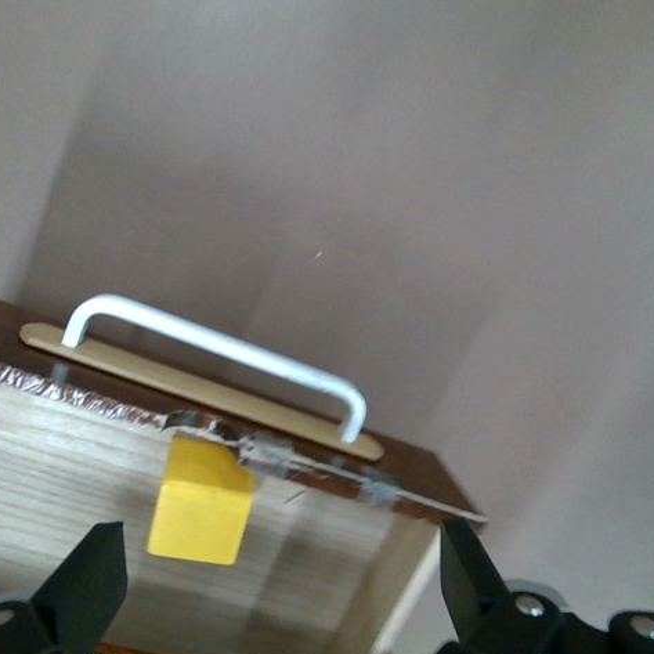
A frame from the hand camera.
**Depth to the drawer at (13, 455), please. In cm, please. Leave out the unit.**
31.7

**How far must I push the gripper forward so the fingertips line up with the handle at (219, 346), in cm? Leave out the unit.**
12.3

**Teleop check — nudging the hand 8 cm forward, would it still be short of the block at (201, 505)? (Y/N)**
Y

